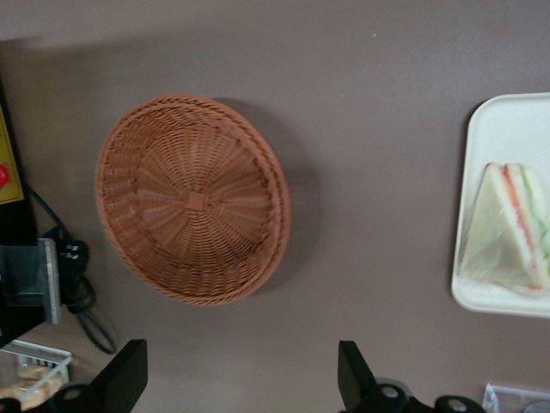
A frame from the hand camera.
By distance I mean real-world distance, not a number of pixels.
line length the spot at pixel (190, 276) to the spot at pixel (203, 362): 183 mm
camera range to the spot at pixel (190, 276): 509 mm
line length the spot at pixel (505, 164) to the spot at pixel (332, 125): 210 mm
